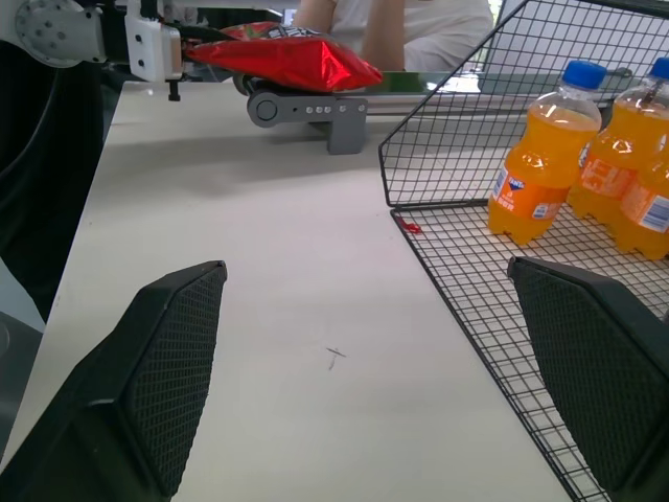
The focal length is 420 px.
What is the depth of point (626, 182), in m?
0.396
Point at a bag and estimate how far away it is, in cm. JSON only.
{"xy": [283, 63], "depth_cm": 41.9}
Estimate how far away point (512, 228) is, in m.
0.385
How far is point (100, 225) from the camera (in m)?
0.361
